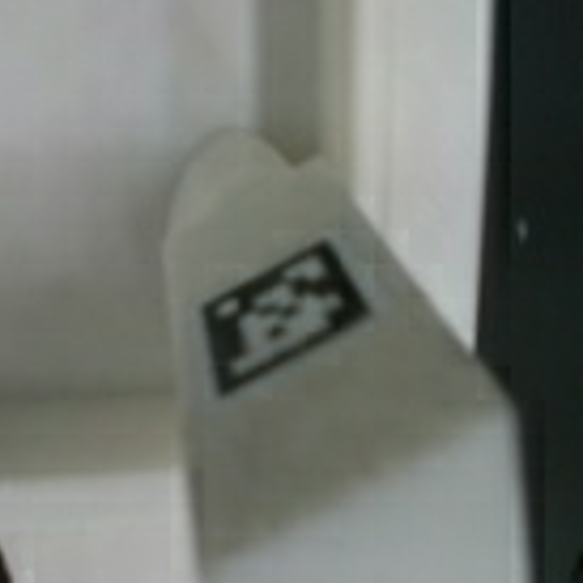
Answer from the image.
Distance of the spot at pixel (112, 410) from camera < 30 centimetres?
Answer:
yes
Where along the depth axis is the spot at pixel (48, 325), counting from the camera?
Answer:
~14 centimetres
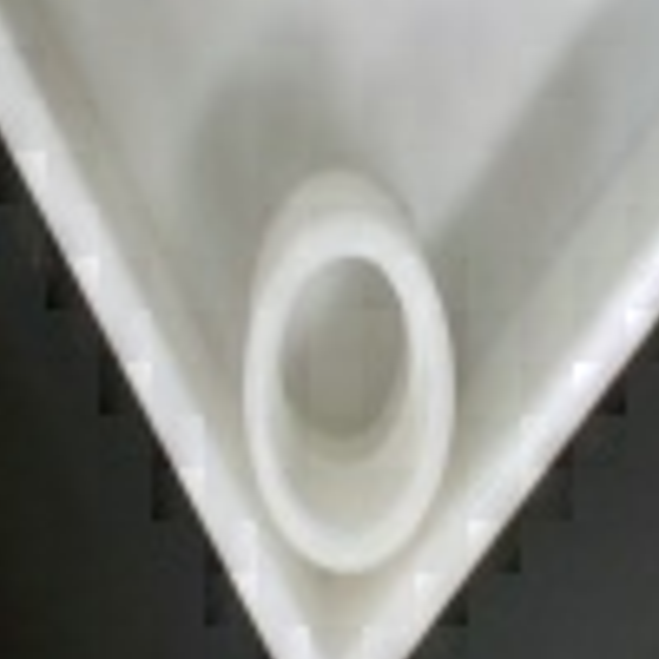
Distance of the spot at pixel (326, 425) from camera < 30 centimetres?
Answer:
yes
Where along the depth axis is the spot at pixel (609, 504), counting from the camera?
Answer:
~19 centimetres
